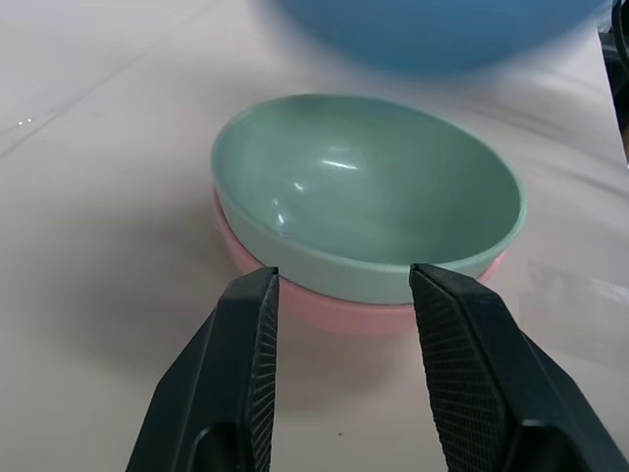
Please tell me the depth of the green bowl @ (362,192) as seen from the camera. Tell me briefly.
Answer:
25.8 cm from the camera.
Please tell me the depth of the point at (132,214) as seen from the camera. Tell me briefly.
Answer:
26.0 cm from the camera.
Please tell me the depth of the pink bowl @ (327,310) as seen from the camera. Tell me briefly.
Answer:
17.1 cm from the camera.
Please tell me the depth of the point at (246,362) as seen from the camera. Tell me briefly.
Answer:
6.5 cm from the camera.
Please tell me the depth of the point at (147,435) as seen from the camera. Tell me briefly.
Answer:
6.1 cm from the camera.
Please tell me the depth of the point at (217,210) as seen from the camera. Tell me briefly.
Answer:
20.0 cm from the camera.
